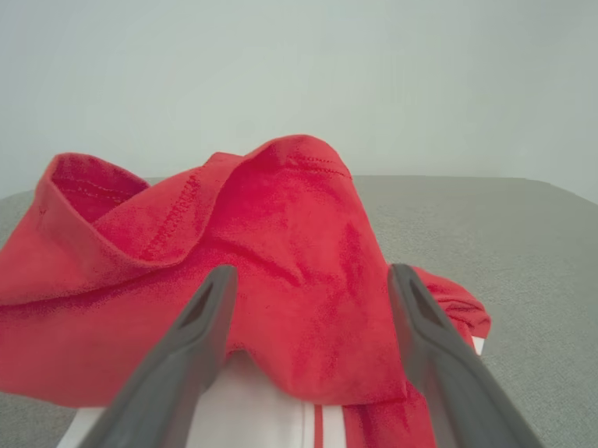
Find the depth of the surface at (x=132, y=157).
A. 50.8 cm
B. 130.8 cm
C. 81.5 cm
A

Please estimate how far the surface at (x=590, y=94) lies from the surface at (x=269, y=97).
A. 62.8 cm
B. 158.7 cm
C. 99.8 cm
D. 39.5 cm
A

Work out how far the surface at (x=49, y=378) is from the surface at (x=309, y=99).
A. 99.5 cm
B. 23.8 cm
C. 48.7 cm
C

